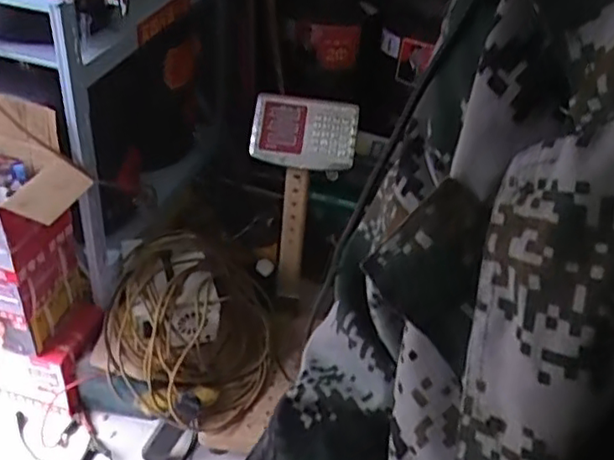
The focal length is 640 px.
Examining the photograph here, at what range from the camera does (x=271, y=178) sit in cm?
212.1

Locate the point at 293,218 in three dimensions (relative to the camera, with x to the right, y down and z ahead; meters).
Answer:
(-0.035, -0.028, 1.607)

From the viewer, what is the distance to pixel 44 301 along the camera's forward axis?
142.0 centimetres

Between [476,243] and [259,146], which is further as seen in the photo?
[259,146]

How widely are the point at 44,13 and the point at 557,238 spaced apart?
1100 millimetres

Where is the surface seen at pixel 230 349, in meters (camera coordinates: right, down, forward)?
(-0.189, 0.294, 1.587)

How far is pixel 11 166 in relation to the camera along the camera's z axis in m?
1.289

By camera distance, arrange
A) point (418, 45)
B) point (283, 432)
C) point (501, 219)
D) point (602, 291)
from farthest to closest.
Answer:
point (418, 45) → point (283, 432) → point (501, 219) → point (602, 291)

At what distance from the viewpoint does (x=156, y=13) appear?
1451 mm

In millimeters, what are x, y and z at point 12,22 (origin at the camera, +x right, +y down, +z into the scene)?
(-517, -364, 1129)

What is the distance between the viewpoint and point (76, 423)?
5.040 feet

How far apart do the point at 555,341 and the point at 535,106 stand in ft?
0.306

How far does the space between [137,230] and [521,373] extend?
4.924ft

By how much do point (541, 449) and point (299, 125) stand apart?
128.7cm

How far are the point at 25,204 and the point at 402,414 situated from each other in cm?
101.3

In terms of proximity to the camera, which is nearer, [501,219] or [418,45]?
[501,219]

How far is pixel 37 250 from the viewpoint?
1.280m

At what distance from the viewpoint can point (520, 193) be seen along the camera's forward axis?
9.99 inches

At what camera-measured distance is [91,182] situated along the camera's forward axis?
1257mm

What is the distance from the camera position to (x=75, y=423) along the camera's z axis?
5.042 ft

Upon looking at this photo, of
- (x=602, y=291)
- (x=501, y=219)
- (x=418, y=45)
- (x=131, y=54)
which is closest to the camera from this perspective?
(x=602, y=291)

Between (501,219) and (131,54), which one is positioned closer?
(501,219)

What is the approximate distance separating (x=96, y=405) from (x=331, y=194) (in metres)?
0.850
